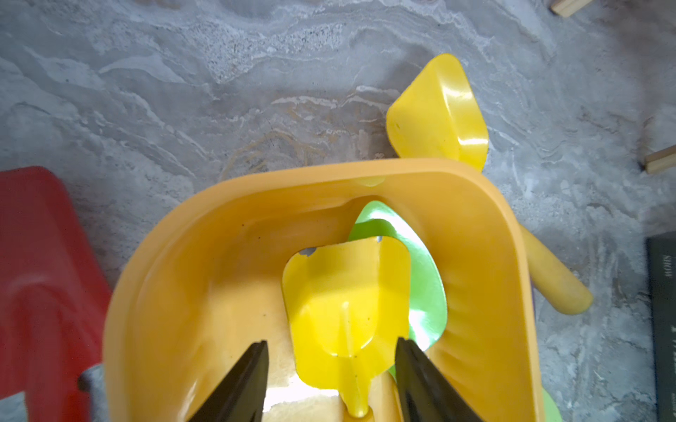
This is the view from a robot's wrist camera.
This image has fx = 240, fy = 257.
Q: Please tell me the depth of the point at [570, 172] as seen from the camera. (Unit: cm) No need to be exact.
A: 21 centimeters or so.
Q: If I drew a straight line from the point at [208, 283] to the point at [135, 368], how long would it be? (Unit: cm) No need to be exact.
A: Approximately 5 centimeters.
Q: Please report the distance between the lens and the point at [521, 42]. (Unit: cm) No need to be exact.
A: The camera is 20 centimeters from the point at [521, 42].
Q: How much greater is the camera distance to the point at [208, 283] than to the point at [135, 368]? (Unit: cm) No need to be exact.
A: 5 centimeters behind.
Q: From the camera, how far is the point at [136, 239]? (Unit: cm) No need to be exact.
A: Somewhere near 12 centimeters.
